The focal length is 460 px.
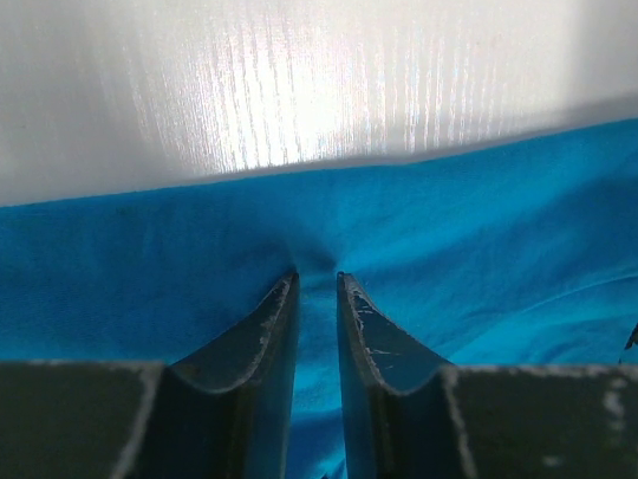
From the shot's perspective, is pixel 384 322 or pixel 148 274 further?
pixel 148 274

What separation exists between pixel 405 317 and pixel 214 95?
0.101 m

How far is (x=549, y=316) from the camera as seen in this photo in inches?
8.03

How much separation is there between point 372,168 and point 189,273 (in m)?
0.063

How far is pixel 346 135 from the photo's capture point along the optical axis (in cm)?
13.9

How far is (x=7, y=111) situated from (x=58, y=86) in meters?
0.012

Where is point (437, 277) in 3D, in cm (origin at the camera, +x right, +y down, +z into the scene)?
(4.3, 1.4, 16.7)

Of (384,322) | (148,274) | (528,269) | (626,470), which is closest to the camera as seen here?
(626,470)

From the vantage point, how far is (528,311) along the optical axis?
0.195 meters

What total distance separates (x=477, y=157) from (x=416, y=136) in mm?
25

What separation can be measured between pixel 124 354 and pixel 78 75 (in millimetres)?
75

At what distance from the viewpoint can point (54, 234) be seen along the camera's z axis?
110 mm

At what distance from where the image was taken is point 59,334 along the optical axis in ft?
0.397

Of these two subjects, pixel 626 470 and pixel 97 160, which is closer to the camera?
pixel 626 470

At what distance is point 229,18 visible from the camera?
112 millimetres

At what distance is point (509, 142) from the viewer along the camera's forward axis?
170 mm

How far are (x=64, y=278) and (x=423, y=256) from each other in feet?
0.363

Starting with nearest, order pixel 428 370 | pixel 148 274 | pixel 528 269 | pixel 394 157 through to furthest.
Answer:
1. pixel 428 370
2. pixel 148 274
3. pixel 394 157
4. pixel 528 269

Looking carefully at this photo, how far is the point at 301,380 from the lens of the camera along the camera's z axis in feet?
0.528

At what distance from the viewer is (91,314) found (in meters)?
0.123

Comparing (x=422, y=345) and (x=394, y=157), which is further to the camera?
(x=394, y=157)

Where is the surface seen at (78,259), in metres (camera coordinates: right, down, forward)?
(-0.060, 0.005, 0.115)

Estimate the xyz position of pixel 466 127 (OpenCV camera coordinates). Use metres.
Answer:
(0.051, -0.039, 0.158)
